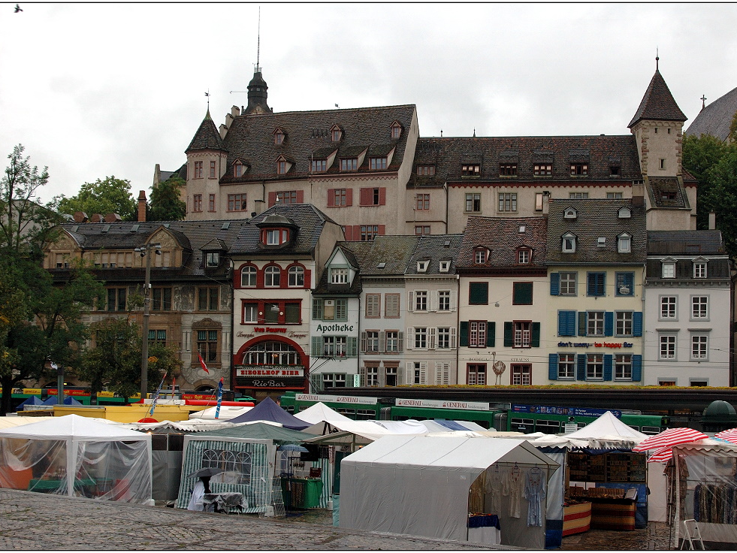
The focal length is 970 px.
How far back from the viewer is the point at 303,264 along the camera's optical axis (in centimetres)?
6372

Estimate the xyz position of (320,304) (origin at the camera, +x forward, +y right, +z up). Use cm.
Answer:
(6313, -311, -182)

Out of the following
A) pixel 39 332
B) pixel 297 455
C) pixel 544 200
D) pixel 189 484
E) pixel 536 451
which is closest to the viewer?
pixel 536 451

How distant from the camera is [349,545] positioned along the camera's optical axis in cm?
1644

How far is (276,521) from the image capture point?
21266 millimetres

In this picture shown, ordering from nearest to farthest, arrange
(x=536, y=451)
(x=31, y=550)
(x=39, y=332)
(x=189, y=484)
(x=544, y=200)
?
(x=31, y=550) → (x=536, y=451) → (x=189, y=484) → (x=39, y=332) → (x=544, y=200)

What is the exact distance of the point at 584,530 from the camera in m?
25.6

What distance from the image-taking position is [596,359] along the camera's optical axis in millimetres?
58094

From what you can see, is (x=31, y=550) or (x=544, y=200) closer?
(x=31, y=550)

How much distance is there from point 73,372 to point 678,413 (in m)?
39.2

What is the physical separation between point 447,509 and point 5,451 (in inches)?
494

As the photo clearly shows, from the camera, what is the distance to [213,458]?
85.4 feet

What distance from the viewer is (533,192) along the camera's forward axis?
73.1 meters

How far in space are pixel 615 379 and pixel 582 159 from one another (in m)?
22.2

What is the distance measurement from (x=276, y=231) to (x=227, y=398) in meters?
12.7

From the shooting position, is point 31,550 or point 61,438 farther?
point 61,438

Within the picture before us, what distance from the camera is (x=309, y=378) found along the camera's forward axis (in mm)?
62344

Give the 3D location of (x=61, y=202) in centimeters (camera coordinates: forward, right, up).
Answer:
(5972, -1882, 453)

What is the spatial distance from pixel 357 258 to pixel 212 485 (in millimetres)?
39678

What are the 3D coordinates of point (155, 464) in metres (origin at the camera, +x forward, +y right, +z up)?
(27.98, -6.13, -5.40)

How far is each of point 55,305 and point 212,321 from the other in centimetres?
1145

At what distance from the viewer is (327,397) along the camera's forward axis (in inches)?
1898

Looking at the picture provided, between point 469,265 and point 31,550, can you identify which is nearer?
point 31,550
